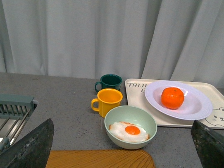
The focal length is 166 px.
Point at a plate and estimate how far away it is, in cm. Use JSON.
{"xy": [195, 109], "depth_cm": 57.7}
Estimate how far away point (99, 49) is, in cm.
66.4
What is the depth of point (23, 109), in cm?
58.8
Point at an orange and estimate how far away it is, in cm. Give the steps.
Location: (172, 97)
Opposite edges: (172, 87), (172, 109)
Size in pixels = 109 - 87 = 22 px
Real size ≈ 7.4 cm
Depth = focal length · real size / size in pixels = 166 · 7.4 / 22 = 55.8 cm
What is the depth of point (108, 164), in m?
0.373
